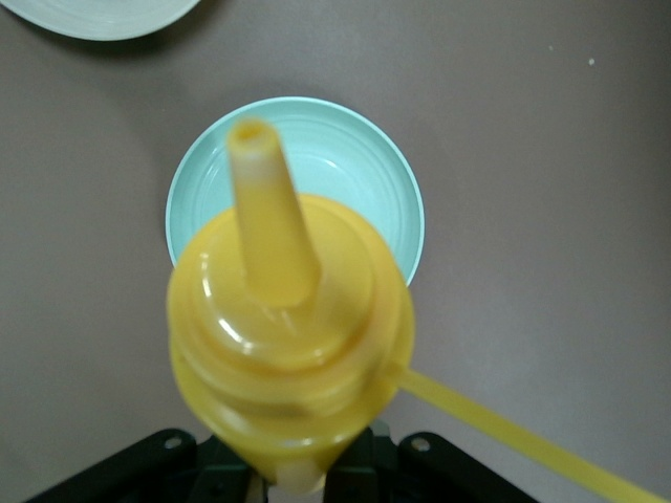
Operator: Distance of the spot at pixel (128,248) from the lens? In millimetres, please. Tell me briefly.
Robot: Looks like 335 millimeters.
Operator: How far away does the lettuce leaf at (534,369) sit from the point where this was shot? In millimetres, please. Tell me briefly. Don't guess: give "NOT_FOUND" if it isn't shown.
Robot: NOT_FOUND
Operator: Locate a mint green plate with one point. Don't guess: give "NOT_FOUND" if it isn't shown.
Robot: (356,157)
Operator: At which pixel can you see the yellow squeeze bottle, and how far away, in millimetres? Don't guess: give "NOT_FOUND" if it isn't shown.
Robot: (288,326), 99 millimeters
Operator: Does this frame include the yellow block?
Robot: no
Operator: Find the distance between the spot at pixel (571,401) and the camera. In millimetres, please. Tell me briefly.
Robot: It's 399 millimeters away.
